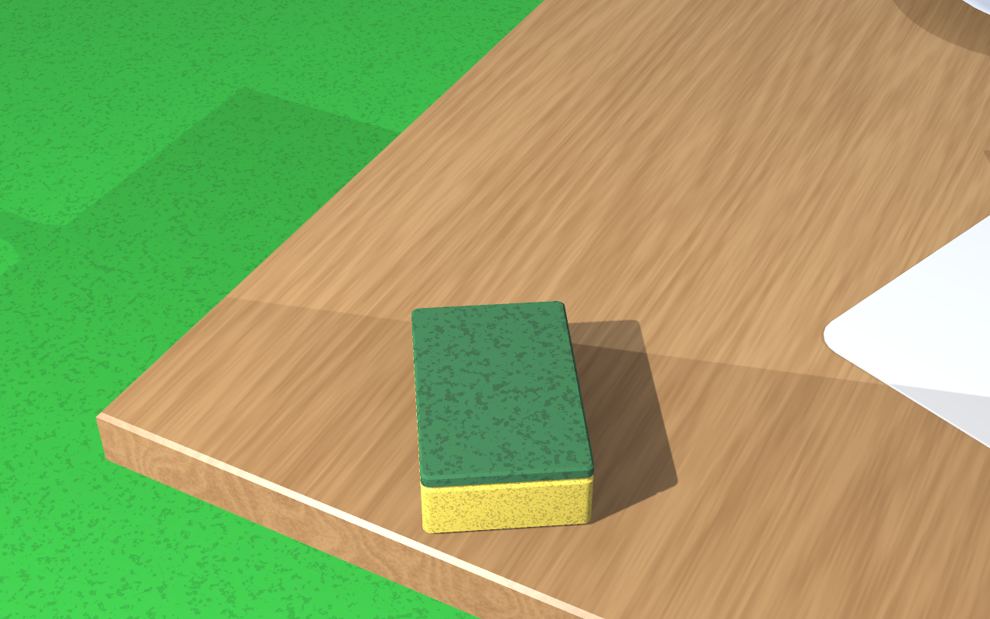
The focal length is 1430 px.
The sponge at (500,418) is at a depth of 21.6 inches.
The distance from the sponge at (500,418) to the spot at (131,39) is 85.4 inches.
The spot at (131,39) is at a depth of 100.5 inches.
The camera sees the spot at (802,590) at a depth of 20.6 inches.
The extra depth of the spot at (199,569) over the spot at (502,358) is 40.6 inches.
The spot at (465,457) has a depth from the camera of 21.0 inches.
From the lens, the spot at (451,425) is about 21.5 inches away.
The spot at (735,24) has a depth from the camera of 33.8 inches.
